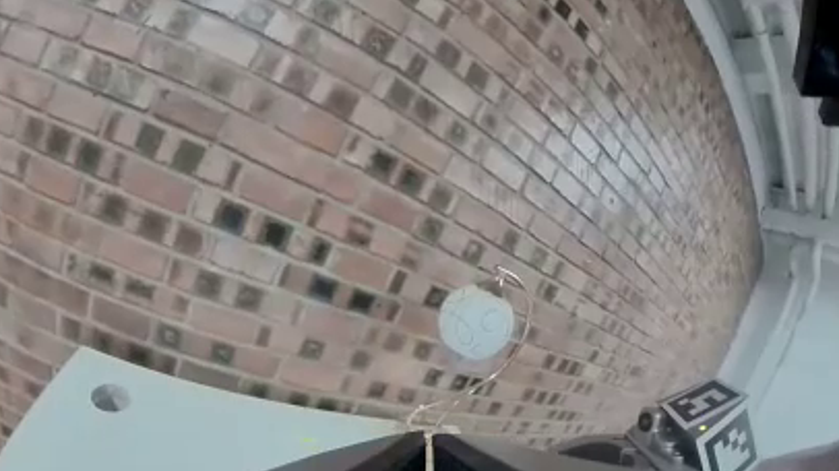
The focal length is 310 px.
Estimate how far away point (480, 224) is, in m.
0.634
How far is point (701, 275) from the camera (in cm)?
125.2
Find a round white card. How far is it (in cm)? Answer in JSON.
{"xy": [474, 319], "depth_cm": 51.7}
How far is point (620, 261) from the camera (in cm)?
88.5
